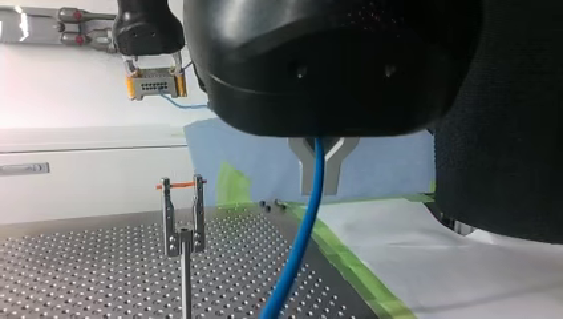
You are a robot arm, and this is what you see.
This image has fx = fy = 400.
camera depth of the perforated plate located at <82, 273> (inches): 20
spatial distance the green tape located at <233, 182> to the perforated plate located at <82, 273> (inches): 13
